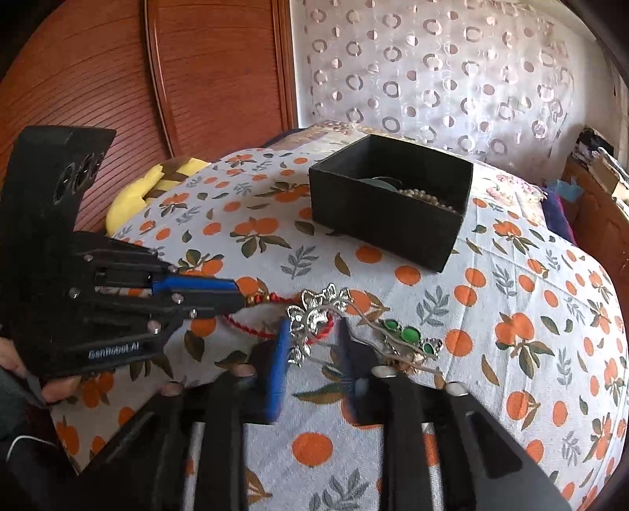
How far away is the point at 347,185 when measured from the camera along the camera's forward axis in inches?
6.94

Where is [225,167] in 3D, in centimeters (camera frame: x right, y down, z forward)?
(-14.2, -15.8, 35.1)

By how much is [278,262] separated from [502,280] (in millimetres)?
198

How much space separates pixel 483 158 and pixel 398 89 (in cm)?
88.9

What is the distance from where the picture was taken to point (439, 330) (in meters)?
0.143

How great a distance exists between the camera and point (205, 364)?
0.136 metres

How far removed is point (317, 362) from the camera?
0.137 metres

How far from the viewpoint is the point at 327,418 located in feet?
0.370

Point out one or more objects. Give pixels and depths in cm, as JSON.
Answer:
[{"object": "yellow pillow", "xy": [137, 192], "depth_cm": 42.0}, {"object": "silver hair comb", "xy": [317, 315], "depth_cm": 15.1}, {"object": "green stone earring", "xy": [409, 335], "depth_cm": 13.9}, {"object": "wooden headboard", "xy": [197, 79], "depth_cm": 63.2}]

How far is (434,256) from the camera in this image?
0.168 metres

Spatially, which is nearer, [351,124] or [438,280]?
[438,280]

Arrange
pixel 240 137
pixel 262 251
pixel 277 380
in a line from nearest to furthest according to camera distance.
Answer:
pixel 277 380, pixel 262 251, pixel 240 137

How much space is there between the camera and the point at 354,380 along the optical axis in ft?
0.246

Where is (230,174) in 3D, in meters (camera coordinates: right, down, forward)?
(-0.124, -0.135, 0.328)

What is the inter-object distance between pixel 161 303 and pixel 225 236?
126mm

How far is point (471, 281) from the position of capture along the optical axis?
0.552ft

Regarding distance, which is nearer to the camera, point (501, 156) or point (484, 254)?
point (484, 254)

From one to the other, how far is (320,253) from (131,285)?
0.487 feet
